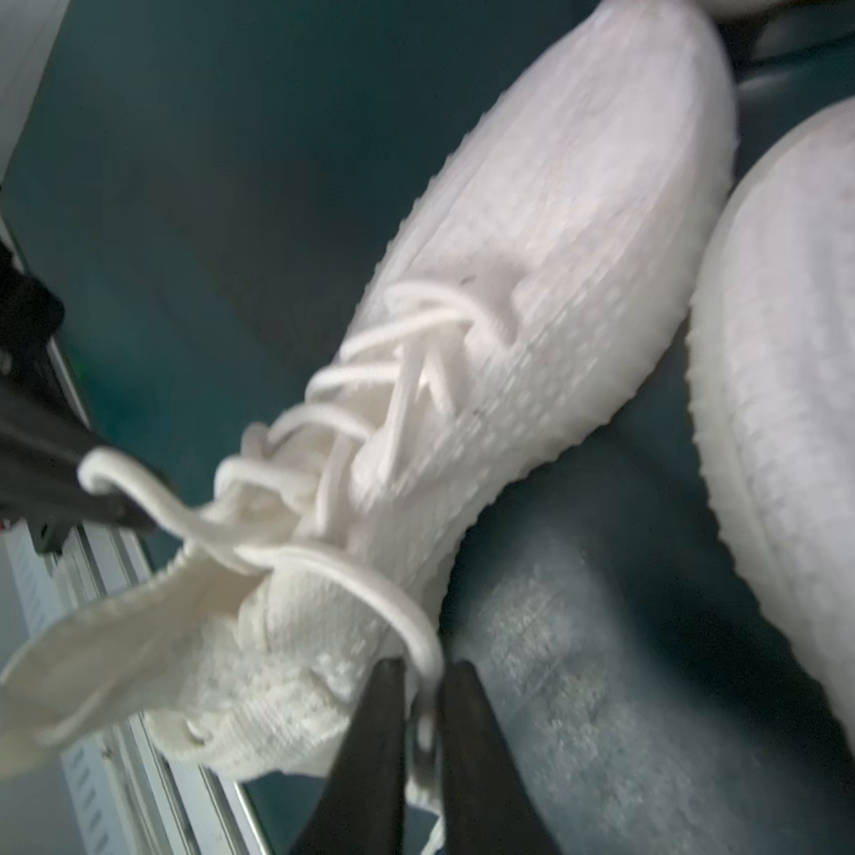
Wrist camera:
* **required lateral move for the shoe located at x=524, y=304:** right
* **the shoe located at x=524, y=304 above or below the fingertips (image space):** above
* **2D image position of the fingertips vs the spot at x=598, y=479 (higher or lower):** lower
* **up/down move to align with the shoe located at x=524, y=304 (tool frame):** up 6 centimeters
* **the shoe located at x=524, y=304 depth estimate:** 11 centimeters
